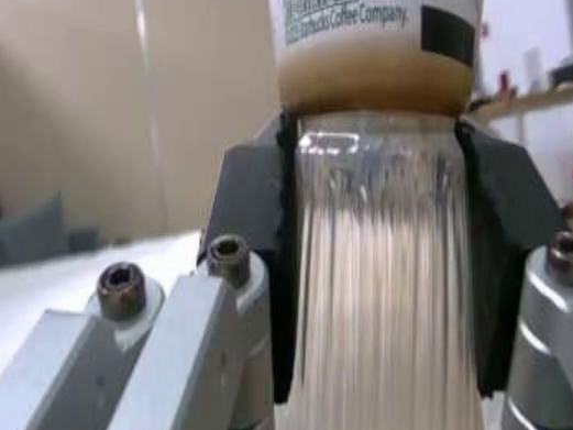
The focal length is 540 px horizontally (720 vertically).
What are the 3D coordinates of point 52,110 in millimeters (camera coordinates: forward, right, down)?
(3404, -1454, -497)

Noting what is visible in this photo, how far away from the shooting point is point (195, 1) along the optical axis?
3560 millimetres

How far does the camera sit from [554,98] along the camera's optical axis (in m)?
2.652

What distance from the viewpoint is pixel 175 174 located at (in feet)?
11.570

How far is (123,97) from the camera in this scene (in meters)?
3.476

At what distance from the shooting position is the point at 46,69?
340.2 centimetres

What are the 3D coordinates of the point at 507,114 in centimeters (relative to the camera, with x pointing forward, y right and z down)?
(270.7, 116.2, -39.3)

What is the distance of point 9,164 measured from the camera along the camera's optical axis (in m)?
3.361

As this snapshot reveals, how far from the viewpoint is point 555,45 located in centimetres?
369.0

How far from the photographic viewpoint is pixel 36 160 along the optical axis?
3388 millimetres

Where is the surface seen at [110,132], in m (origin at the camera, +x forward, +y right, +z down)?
(3.461, -1.110, -0.402)

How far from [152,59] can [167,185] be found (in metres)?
0.626

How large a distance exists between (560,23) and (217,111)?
245.4 centimetres

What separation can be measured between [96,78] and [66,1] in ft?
1.379

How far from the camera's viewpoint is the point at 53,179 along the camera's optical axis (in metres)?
3.403
